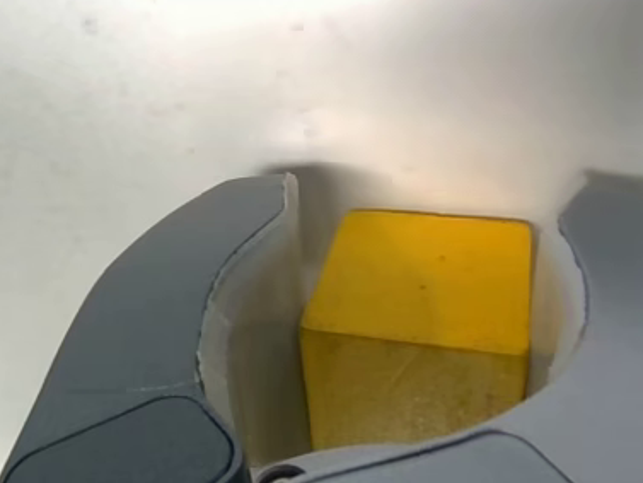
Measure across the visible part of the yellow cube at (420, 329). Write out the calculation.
Physical size ~ 3.9 cm
Edge pixels: (301, 329), (527, 329)
Size in pixels = 527 - 301 = 226 px
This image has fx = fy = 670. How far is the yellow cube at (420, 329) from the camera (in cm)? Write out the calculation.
Distance = focal length * physical size / size in pixels = 670 * 3.9 / 226 = 11.6 cm
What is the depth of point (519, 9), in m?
0.12
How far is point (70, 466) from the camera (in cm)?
6.9
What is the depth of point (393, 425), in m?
0.12
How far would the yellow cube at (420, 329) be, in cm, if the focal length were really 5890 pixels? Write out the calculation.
Distance = focal length * physical size / size in pixels = 5890 * 3.9 / 226 = 101.6 cm
